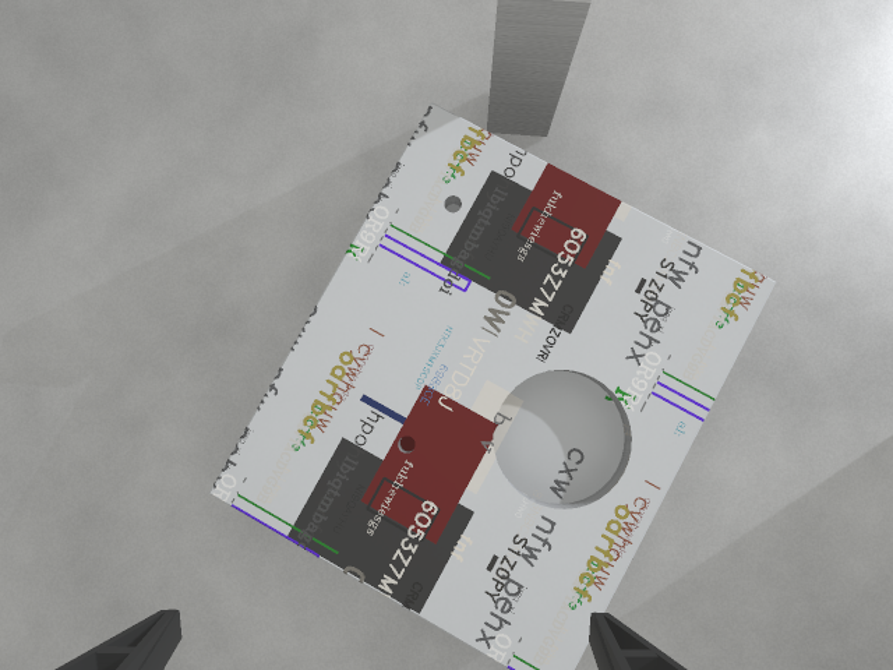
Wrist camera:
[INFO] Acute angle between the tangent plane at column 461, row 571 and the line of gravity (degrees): 90
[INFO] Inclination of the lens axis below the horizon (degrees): 85
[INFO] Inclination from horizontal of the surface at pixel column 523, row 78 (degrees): 90
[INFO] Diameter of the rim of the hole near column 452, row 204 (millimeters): 4
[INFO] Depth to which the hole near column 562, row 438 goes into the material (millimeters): 7
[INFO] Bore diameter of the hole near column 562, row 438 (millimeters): 33
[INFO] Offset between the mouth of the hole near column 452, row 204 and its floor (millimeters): 7
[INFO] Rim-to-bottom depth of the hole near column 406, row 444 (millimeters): 4
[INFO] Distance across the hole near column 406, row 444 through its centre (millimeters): 4
